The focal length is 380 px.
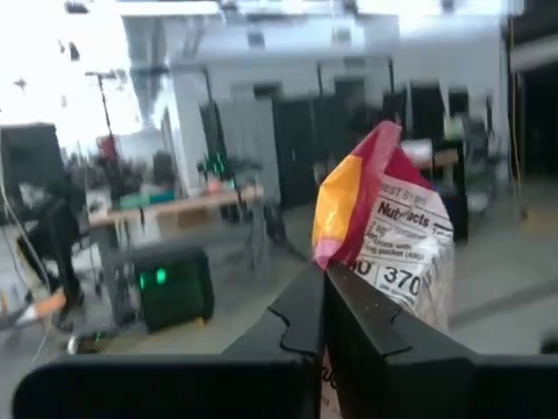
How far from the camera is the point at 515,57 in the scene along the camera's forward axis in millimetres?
4288

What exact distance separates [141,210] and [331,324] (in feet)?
9.20

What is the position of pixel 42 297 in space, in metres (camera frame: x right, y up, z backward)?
(-1.833, -0.681, -2.955)

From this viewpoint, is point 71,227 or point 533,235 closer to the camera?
point 71,227

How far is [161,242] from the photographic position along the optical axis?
2899 millimetres

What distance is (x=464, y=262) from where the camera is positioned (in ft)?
10.20

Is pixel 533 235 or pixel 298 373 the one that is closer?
pixel 298 373

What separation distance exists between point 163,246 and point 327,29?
2.82 m

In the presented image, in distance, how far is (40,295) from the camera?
295.5 cm

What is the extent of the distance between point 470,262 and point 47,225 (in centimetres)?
336.1

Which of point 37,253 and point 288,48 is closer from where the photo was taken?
point 37,253

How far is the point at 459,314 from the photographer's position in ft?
7.67

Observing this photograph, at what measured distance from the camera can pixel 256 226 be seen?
3.11 metres

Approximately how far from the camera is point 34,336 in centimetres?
281.2

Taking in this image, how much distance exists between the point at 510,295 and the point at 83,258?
3.33m

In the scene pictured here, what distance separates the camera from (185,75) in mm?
3765

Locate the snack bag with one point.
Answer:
(403, 239)

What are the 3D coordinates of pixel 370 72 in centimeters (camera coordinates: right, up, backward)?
(100.6, 150.3, -411.3)
